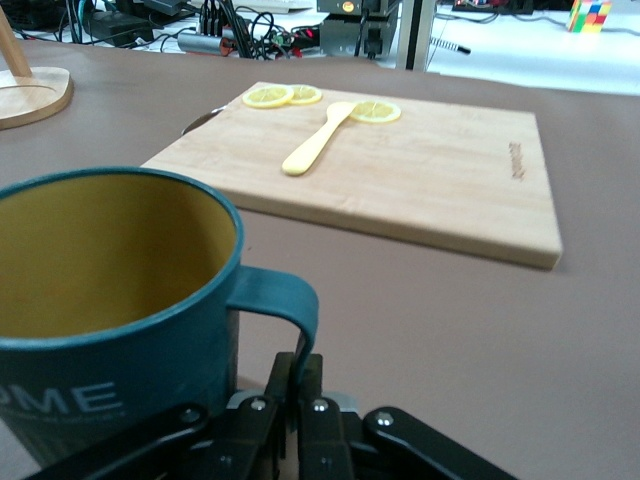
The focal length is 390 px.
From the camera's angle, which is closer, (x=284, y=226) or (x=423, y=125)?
(x=284, y=226)

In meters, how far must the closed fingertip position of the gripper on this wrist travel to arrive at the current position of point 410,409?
0.06

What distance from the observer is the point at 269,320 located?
0.22 meters

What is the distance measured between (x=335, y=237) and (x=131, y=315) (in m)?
0.16

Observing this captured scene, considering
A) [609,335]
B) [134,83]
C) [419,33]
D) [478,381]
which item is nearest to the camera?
[478,381]

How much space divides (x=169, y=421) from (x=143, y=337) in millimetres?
37

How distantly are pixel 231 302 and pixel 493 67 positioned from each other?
0.68m

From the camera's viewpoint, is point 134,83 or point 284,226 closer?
point 284,226

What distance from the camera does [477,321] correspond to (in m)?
0.22

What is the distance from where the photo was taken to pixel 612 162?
0.36 metres

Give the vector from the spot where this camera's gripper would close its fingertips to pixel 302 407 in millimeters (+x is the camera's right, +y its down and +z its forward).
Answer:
(4, -11, -43)

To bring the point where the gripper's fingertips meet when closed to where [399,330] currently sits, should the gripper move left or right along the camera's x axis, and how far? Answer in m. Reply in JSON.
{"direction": "right", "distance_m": 0.053}

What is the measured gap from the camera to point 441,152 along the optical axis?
0.35 m

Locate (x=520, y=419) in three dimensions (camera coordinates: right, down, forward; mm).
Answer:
(92, 81, 178)

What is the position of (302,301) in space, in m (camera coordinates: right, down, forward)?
(-0.006, 0.017, 0.116)

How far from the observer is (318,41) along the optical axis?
72.2cm

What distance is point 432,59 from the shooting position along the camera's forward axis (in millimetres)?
670

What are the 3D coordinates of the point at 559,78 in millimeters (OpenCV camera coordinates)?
(358, -251, 582)

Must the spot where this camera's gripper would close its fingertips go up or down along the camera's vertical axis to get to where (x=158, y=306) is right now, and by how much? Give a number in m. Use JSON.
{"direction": "up", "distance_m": 0.037}

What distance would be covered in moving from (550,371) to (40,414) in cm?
21.3

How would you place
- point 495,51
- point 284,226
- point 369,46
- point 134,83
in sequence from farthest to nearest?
point 495,51 > point 369,46 > point 134,83 > point 284,226

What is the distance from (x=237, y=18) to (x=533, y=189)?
589 millimetres

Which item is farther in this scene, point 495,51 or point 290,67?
point 495,51

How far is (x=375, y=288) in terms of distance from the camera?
24.2cm

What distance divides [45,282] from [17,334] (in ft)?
0.06

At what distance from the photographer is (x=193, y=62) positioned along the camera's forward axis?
62.8 centimetres

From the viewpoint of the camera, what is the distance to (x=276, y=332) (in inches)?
8.57
